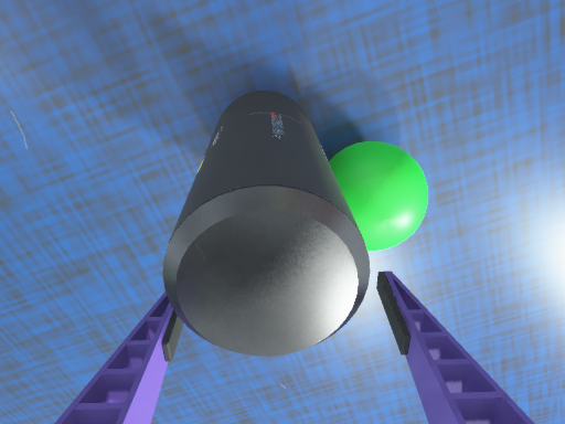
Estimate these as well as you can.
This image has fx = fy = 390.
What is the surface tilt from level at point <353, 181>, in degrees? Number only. 50
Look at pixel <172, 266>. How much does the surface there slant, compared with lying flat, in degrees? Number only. 44
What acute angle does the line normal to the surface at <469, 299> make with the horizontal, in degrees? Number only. 90
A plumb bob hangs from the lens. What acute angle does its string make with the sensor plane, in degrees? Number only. 63
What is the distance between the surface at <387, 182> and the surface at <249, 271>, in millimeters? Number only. 103
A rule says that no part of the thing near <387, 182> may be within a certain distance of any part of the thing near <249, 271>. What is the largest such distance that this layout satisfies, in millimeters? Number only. 5
